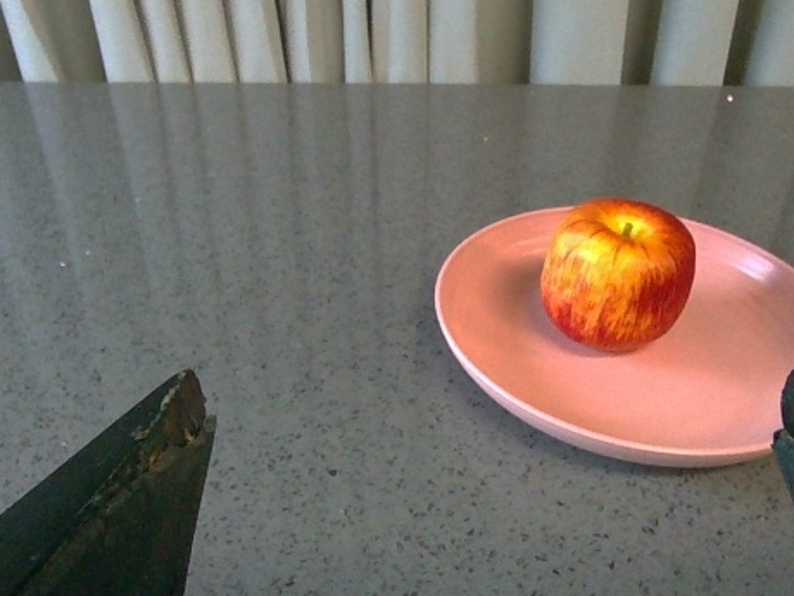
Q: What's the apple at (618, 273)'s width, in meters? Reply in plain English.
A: A gripper closing on the apple at (618, 273) needs an opening of about 0.067 m.
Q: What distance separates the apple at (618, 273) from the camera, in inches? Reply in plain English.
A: From the viewpoint of this photo, the apple at (618, 273) is 11.9 in away.
